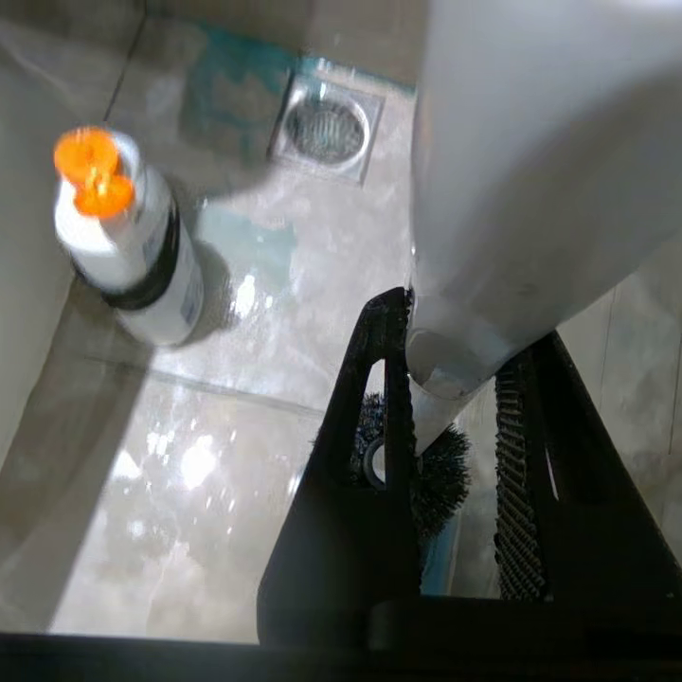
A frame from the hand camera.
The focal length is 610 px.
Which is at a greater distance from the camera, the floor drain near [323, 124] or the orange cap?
the floor drain
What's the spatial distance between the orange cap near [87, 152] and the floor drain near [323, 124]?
around 35 cm
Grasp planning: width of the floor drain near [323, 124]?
around 8 cm
